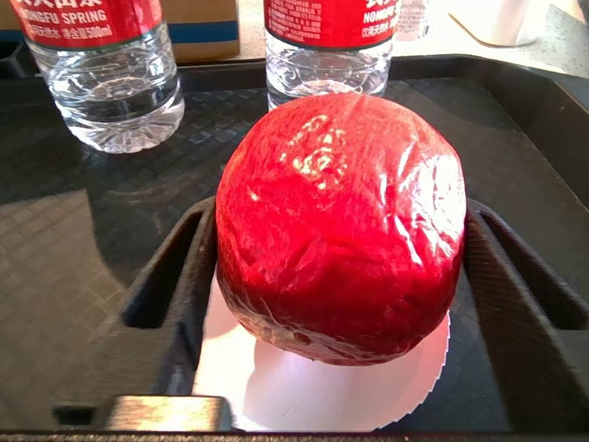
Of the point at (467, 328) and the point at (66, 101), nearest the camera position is the point at (467, 328).
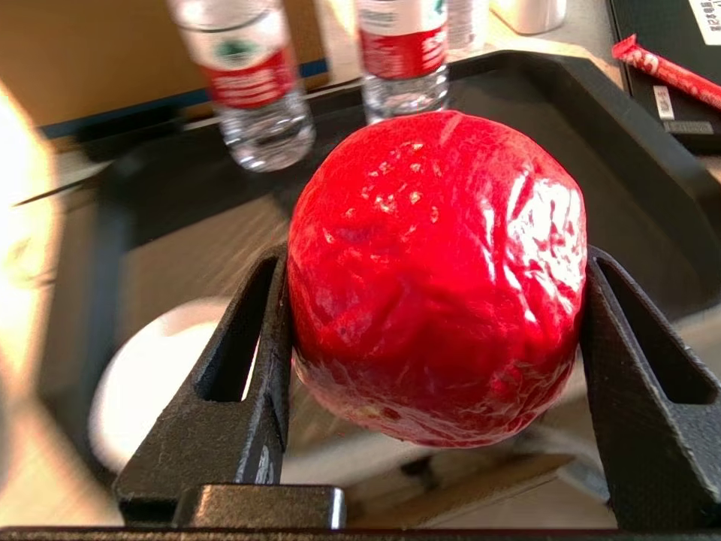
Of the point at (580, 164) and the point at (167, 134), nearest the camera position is the point at (580, 164).
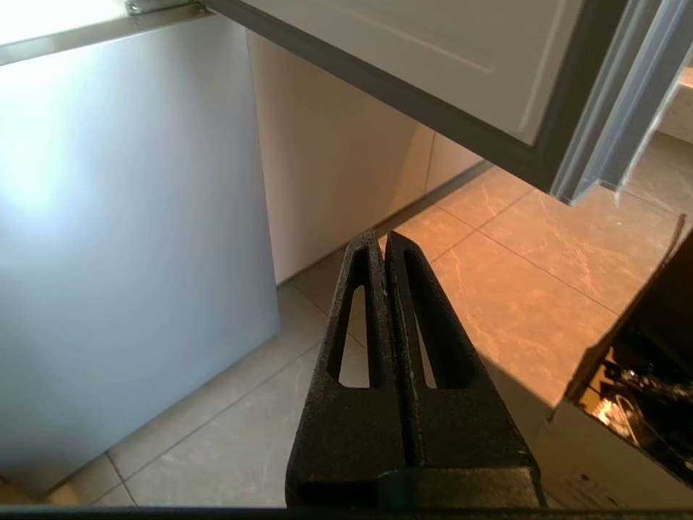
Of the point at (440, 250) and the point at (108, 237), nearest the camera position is the point at (108, 237).
